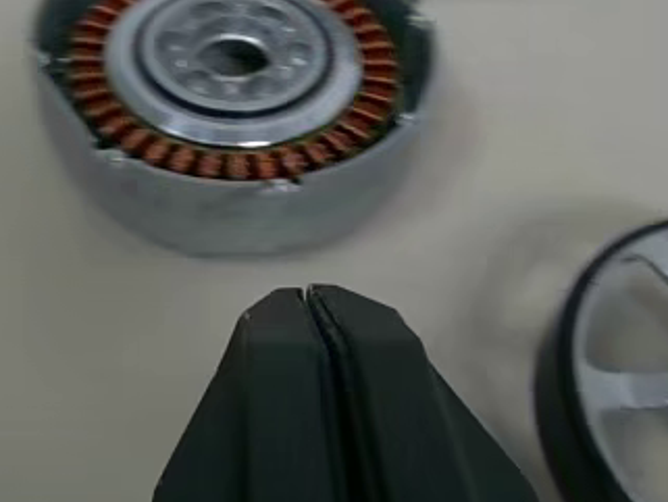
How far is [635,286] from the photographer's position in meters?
0.187

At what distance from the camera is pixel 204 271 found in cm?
18.0

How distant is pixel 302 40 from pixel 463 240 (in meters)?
0.060

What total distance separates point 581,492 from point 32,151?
14.0 centimetres

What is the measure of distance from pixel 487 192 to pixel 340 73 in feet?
0.146

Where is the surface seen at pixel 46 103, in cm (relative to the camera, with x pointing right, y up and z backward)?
(-6.5, 3.4, -18.0)

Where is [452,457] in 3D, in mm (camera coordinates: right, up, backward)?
(9, -17, -69)

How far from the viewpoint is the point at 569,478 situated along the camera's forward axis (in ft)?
0.504

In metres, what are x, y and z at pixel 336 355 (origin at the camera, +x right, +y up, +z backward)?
(0.000, -0.010, -0.079)

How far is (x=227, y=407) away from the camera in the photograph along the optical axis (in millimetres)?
75

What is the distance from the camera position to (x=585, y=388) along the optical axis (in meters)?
0.152

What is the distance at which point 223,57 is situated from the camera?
191 mm

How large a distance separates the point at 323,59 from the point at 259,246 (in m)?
0.047

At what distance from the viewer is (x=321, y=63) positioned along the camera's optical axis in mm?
192

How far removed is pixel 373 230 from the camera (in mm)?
192

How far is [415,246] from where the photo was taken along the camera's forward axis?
0.190m

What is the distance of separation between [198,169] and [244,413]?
0.108 m

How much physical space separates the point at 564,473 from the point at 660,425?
2.9 cm
